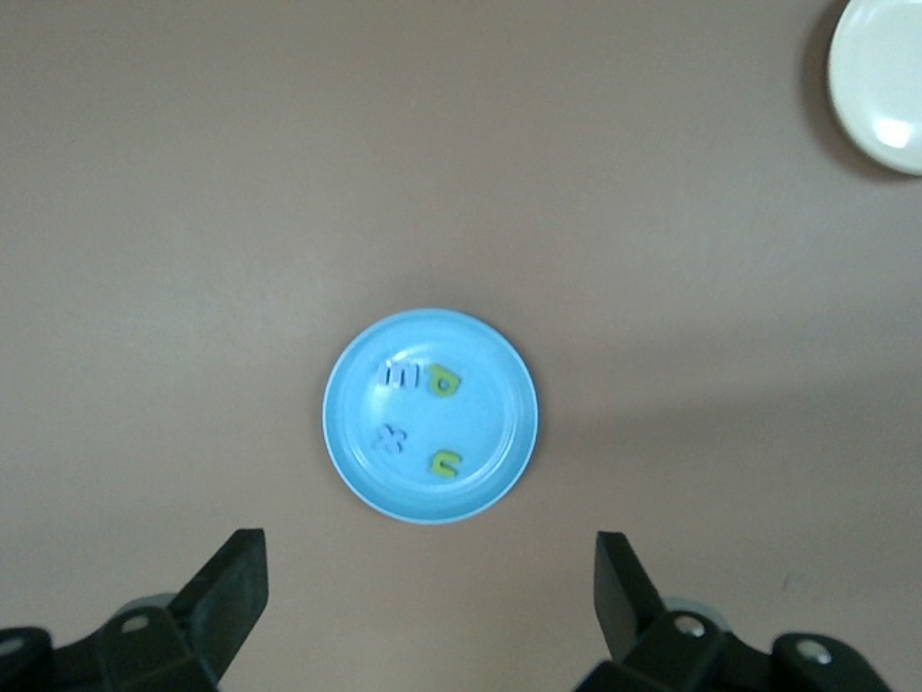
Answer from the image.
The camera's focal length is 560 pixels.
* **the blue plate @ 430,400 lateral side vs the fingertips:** Left.
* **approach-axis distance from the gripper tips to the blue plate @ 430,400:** 37.3 centimetres.
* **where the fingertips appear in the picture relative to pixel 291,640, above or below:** Above.
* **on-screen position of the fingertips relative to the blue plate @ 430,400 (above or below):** Below.
